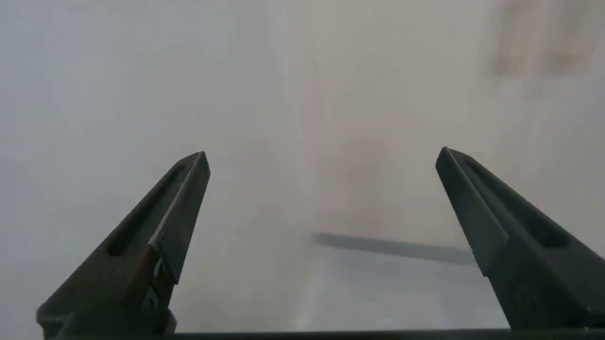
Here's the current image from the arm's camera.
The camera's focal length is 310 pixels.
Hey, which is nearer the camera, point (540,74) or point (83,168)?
point (83,168)
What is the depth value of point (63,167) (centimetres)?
29.6
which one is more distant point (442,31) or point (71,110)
point (442,31)
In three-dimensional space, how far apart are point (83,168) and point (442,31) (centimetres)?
56.9
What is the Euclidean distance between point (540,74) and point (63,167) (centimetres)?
70.4
